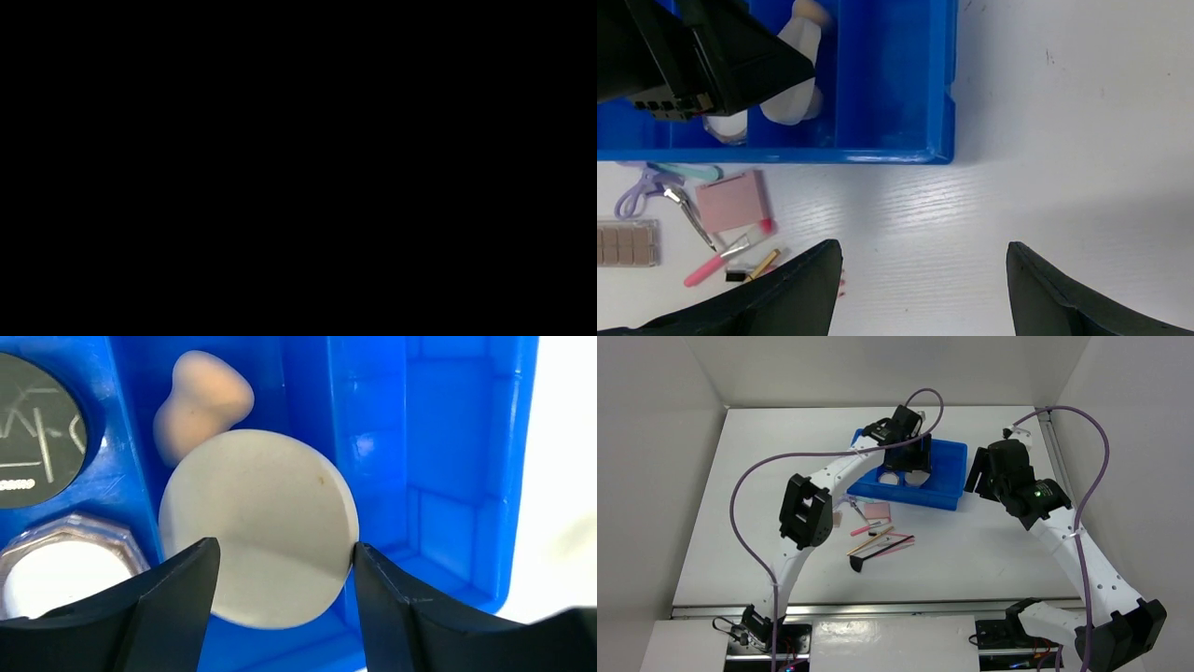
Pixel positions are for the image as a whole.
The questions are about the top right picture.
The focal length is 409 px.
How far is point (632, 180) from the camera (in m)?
0.450
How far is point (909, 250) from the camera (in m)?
0.378
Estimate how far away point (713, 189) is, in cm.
41.8
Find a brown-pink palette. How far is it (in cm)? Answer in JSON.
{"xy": [626, 242], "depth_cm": 44.4}
